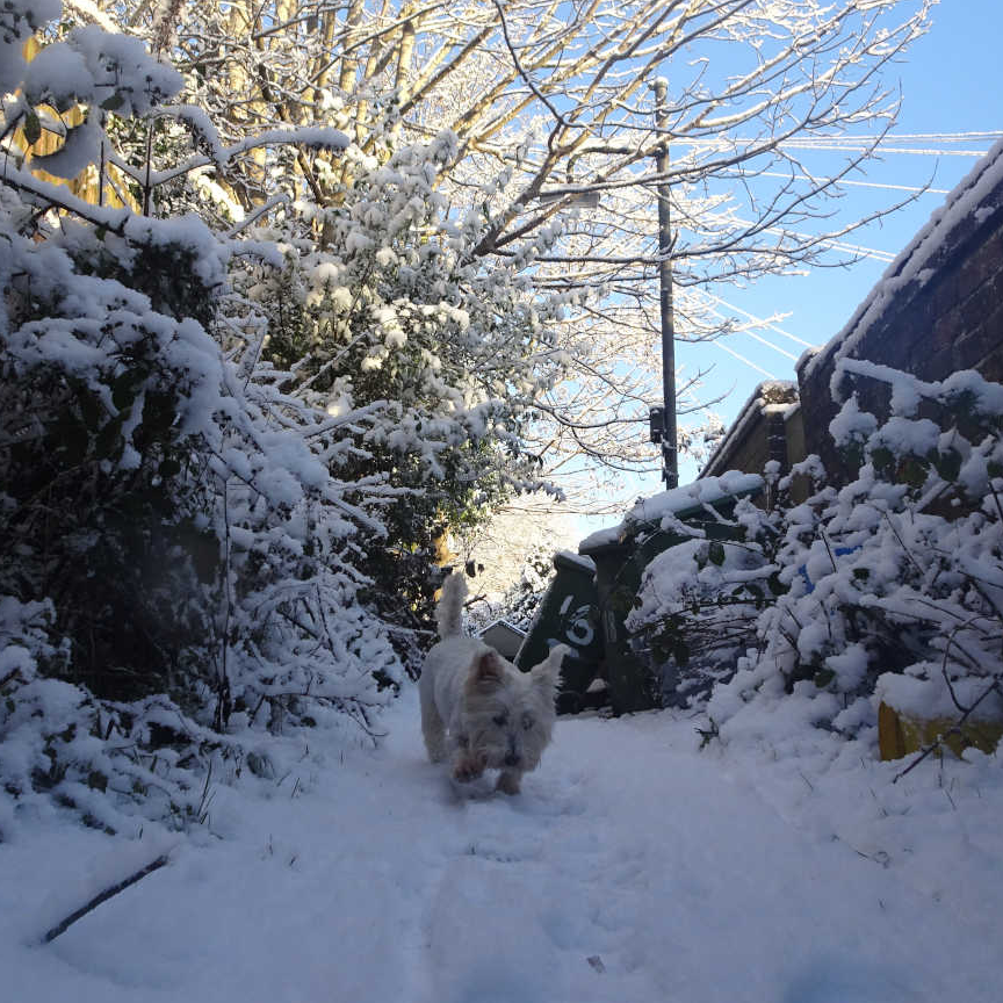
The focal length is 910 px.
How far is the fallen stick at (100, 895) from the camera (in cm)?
162.4
